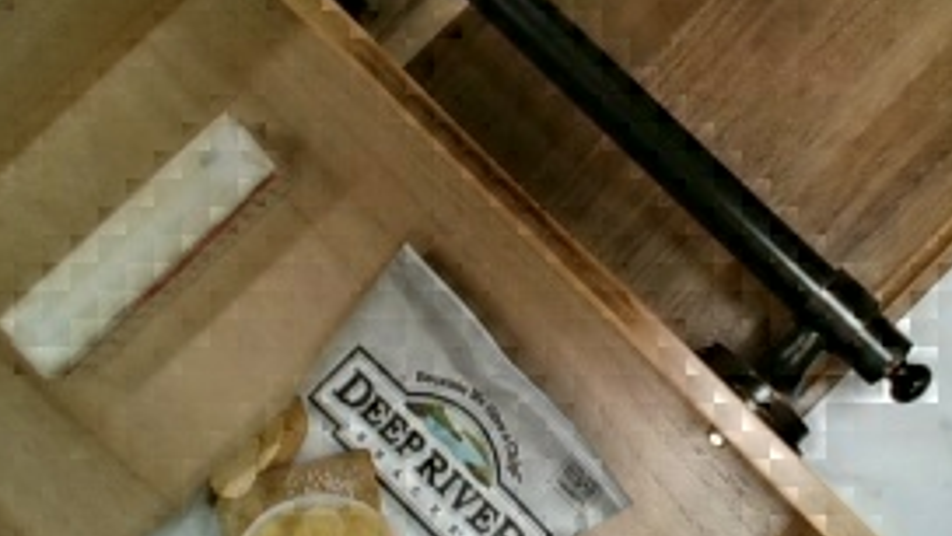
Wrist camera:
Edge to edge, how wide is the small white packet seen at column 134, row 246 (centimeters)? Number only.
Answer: 2.9
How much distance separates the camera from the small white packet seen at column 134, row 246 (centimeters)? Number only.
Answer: 40.1
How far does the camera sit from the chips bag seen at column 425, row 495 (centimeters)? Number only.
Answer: 38.8
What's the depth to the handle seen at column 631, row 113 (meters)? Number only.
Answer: 0.383
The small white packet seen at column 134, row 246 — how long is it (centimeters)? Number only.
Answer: 11.4
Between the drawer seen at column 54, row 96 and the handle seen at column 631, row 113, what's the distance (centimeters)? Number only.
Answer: 23.5
